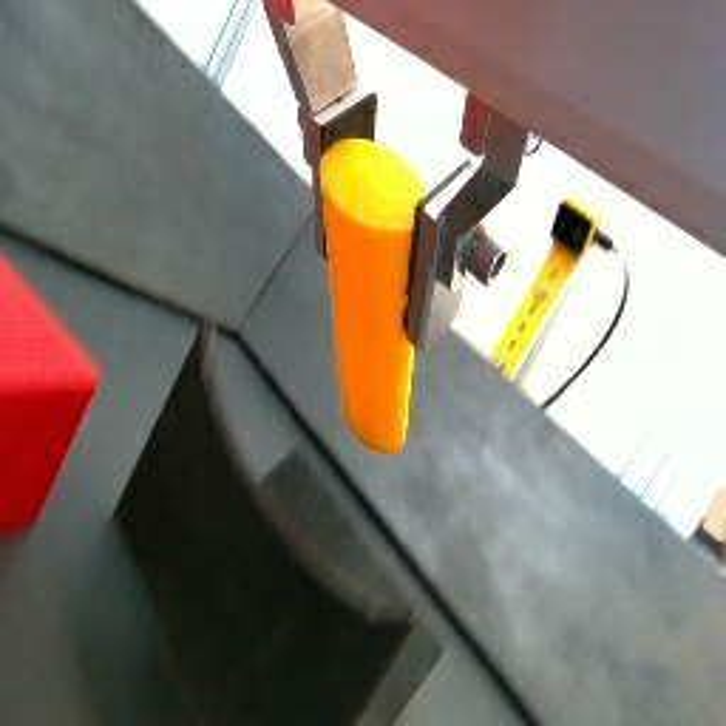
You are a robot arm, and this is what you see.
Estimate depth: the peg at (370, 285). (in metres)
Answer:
0.124 m
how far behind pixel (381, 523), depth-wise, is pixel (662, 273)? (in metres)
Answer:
0.134 m
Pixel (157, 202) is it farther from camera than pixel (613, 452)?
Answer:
no
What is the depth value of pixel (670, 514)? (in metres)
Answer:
0.448 m
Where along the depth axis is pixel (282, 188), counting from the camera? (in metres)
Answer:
0.570 m
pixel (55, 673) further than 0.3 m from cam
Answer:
no
